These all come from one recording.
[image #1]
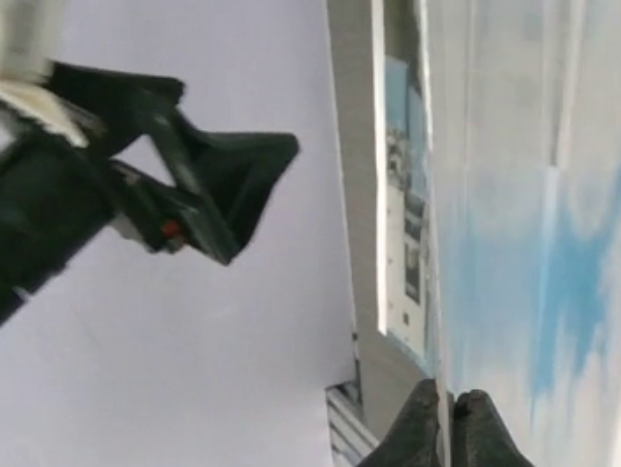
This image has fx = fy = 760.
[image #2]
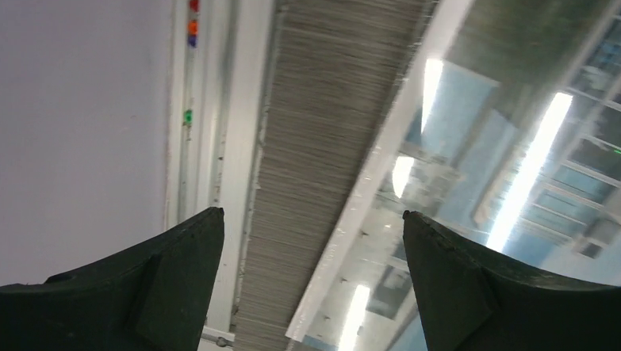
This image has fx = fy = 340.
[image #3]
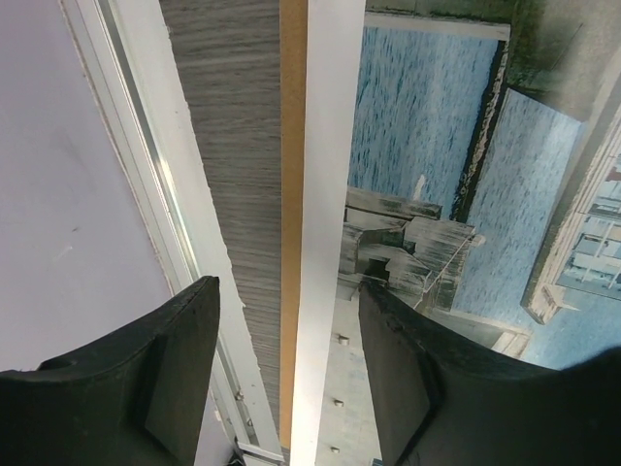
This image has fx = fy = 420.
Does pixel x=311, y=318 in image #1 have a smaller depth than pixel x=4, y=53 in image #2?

No.

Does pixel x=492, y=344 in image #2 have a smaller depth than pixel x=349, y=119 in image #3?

Yes.

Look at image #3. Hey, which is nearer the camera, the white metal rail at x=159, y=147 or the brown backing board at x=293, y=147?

The brown backing board.

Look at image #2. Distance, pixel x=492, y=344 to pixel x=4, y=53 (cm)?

19.8 centimetres.

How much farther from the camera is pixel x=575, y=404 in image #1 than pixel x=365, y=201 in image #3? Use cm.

28.6 centimetres.

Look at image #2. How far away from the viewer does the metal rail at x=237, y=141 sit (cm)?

23.9 centimetres.

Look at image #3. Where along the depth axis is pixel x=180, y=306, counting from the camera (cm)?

10.9 centimetres.

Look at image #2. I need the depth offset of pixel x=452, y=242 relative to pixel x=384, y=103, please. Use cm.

-9.8 centimetres.

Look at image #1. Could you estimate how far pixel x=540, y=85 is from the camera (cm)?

39.9 centimetres.

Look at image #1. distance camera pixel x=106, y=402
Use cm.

75.2 centimetres.

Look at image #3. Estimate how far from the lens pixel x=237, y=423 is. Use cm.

29.2 centimetres.

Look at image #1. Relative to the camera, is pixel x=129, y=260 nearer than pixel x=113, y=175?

No.

